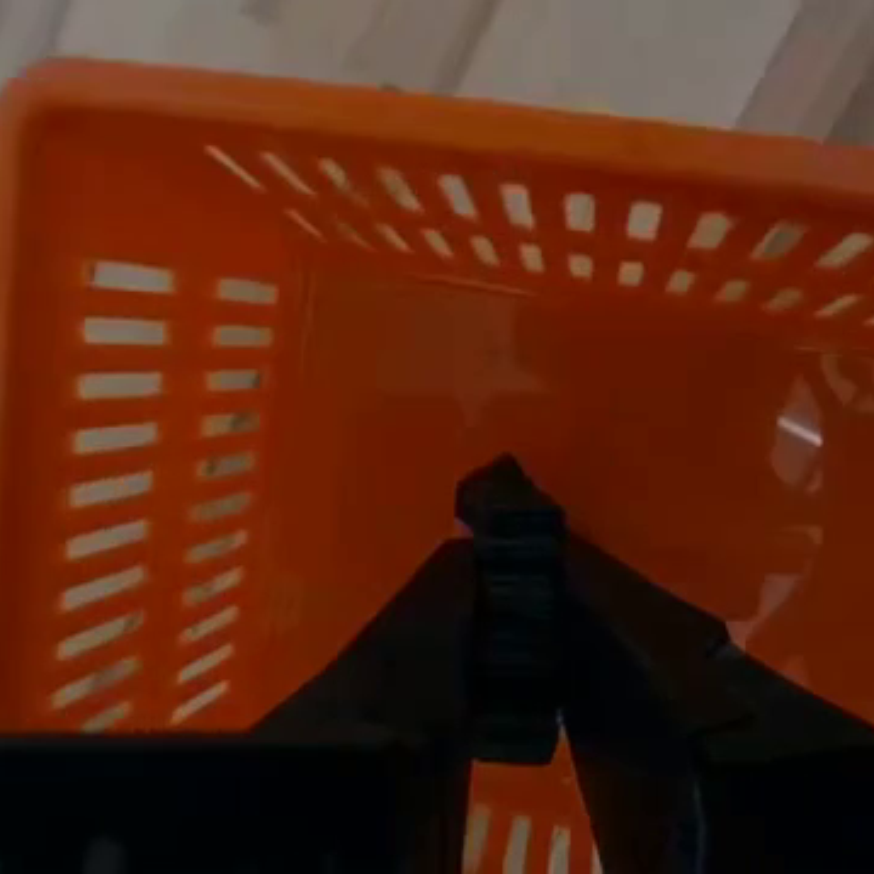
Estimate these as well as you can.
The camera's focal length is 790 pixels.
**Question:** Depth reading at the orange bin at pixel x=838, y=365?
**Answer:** About 12.1cm

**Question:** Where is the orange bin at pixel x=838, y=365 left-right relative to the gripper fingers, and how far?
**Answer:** Right by 4.9cm

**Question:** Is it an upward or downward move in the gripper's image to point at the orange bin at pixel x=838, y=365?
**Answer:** Up

